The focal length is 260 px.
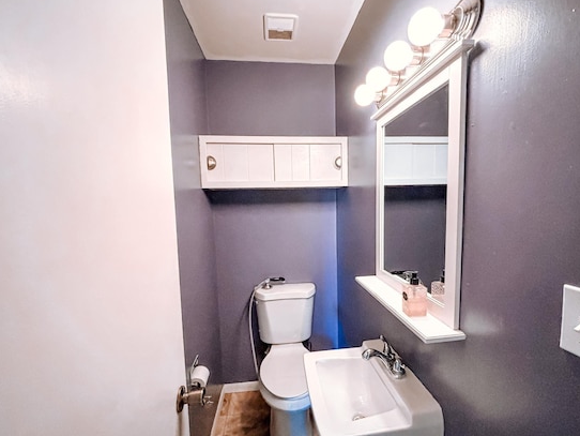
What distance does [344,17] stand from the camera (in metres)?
1.50

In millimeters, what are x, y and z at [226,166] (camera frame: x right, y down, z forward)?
(-428, -344, 1800)

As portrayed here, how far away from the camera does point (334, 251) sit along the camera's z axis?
205cm

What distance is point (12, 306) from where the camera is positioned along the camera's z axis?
304 millimetres

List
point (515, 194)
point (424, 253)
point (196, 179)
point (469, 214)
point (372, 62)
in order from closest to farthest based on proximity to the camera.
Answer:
1. point (515, 194)
2. point (469, 214)
3. point (424, 253)
4. point (372, 62)
5. point (196, 179)

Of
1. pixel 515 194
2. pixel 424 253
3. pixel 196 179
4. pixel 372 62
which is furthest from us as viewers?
pixel 196 179

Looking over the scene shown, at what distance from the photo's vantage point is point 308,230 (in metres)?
2.02

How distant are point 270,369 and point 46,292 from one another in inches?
60.4

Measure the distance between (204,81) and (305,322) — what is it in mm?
1905

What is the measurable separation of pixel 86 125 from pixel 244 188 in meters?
1.39

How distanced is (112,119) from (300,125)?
166 cm

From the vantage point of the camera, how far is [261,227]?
2.01 meters

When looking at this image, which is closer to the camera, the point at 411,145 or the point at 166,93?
the point at 166,93

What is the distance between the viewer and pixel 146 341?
567 millimetres

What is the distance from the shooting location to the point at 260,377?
152 cm

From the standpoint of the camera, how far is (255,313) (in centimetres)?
204

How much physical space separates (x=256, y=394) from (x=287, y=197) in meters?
1.58

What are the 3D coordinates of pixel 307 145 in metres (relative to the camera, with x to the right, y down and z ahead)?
(0.13, -0.51, 1.84)

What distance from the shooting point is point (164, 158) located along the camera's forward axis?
2.35 feet

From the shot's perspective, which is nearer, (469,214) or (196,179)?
(469,214)

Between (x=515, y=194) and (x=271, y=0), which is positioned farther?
(x=271, y=0)

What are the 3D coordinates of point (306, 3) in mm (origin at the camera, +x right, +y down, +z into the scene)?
(94, -1128, 1420)

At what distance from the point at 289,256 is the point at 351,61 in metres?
1.38
